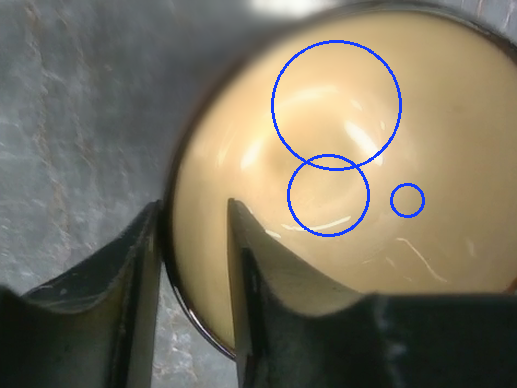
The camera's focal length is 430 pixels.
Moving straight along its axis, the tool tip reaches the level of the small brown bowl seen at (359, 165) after 30 millimeters.
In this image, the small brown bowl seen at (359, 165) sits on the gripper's right.
